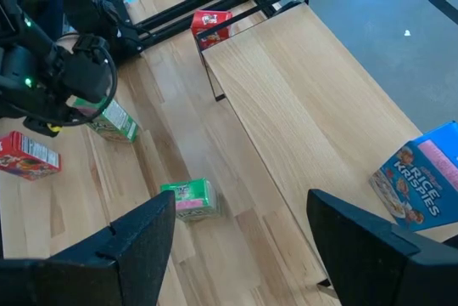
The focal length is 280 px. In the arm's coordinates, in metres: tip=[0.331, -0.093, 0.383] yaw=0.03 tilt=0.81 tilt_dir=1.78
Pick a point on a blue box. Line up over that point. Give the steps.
Blue box: pixel (428, 181)
Spot straight below the gripper: (266, 263)
Gap right in the image ≈ 0.144 m
Gap up in the image ≈ 0.047 m
Image right, in the arm's axes = (cos(yaw), sin(yaw)) = (cos(0.03), sin(0.03)) = (1.000, 0.030)
Image up, in the arm's axes = (-sin(yaw), cos(yaw)) = (-0.030, 1.000)
Move = gap right · image right + gap up · image up = 0.144 · (1.000, 0.030) + 0.047 · (-0.030, 1.000) = (0.143, 0.051) m
Target = tip + move = (0.331, -0.093) + (0.143, 0.051) = (0.474, -0.042) m
Distance to move = √(0.143² + 0.051²) = 0.152 m
Lined up before the move (within 0.02 m)? 0.152 ≥ 0.02, so no
